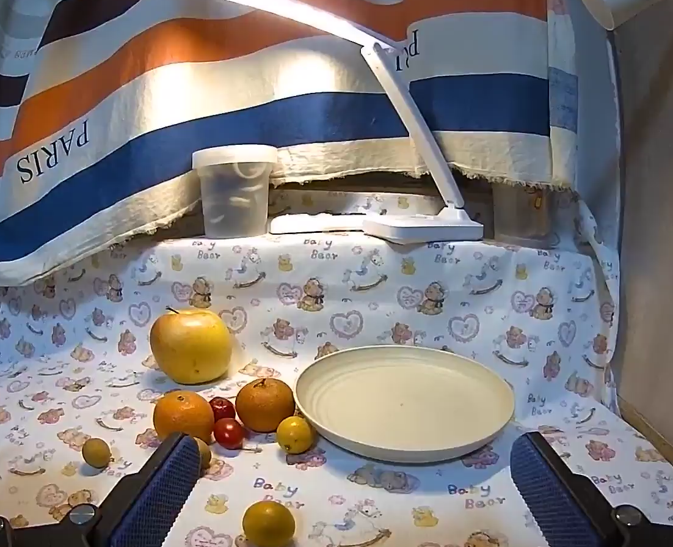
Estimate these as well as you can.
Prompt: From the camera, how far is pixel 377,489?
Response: Approx. 21.7 centimetres

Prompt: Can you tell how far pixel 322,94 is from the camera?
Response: Approx. 42.0 centimetres

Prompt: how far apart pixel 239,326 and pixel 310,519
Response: Approx. 26.6 centimetres

